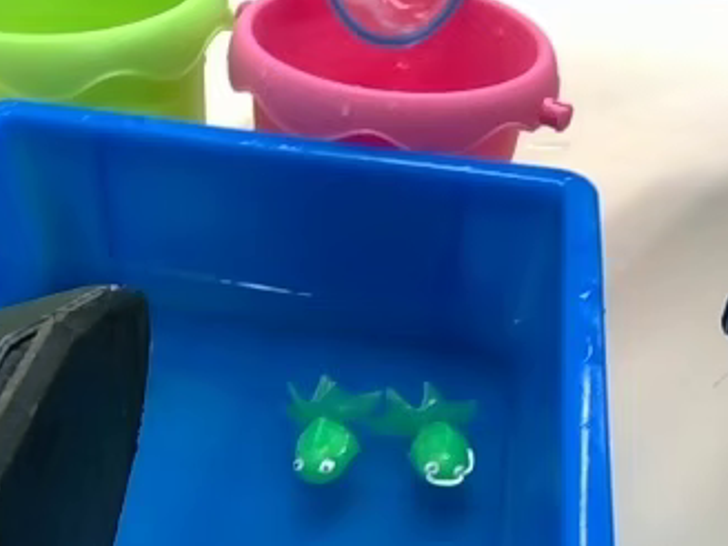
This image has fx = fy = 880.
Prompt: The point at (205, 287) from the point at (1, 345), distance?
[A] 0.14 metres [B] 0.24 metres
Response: [B] 0.24 metres

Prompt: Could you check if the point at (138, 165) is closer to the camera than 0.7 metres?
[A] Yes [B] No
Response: [A] Yes

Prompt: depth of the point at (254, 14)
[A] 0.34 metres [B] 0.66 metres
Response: [A] 0.34 metres

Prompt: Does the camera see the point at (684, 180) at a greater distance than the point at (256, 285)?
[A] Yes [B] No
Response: [A] Yes

